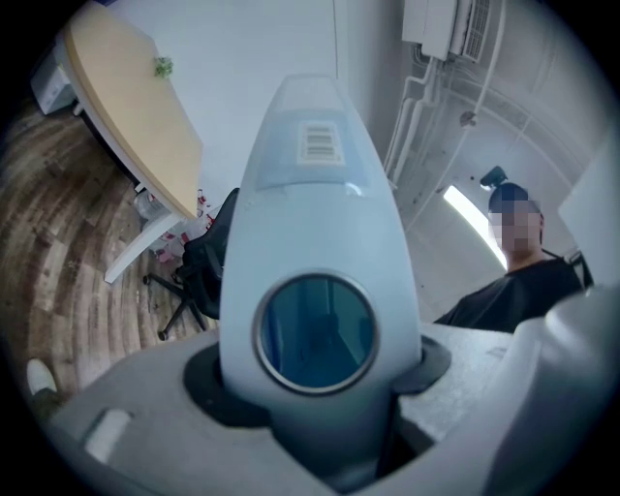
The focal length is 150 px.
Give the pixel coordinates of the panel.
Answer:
(320, 184)

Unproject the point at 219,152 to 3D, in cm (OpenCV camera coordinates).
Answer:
(-98.0, -97.8, 120.5)

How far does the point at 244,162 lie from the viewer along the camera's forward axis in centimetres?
145.2

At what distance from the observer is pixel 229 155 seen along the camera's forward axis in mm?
1292

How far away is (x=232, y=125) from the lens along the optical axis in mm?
1055

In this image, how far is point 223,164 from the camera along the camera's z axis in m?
1.330

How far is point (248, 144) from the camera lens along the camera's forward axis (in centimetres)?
131.0

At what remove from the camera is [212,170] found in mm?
1316

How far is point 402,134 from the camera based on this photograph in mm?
1640

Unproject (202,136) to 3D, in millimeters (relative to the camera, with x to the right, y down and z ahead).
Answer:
(-1041, -1039, 975)

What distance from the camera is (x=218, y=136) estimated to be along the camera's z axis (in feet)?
3.500
